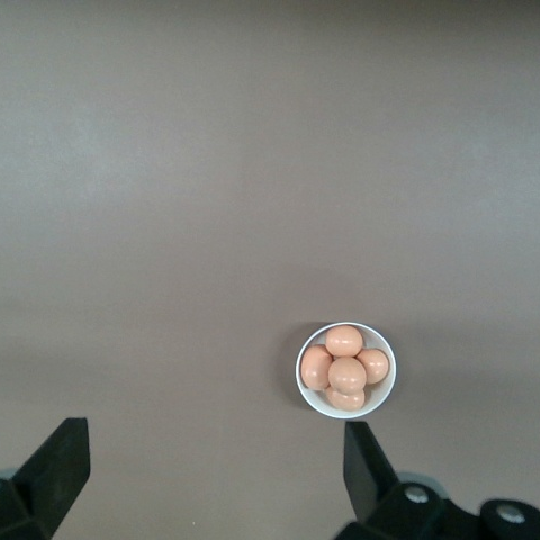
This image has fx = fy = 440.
* **the egg at pixel (317, 359) width across (mm):** 34
* **the bowl depth value (mm):** 528
* **the egg at pixel (317, 359) actual length (mm):** 50
* **the egg at pixel (317, 359) distance from viewpoint (mm):** 515
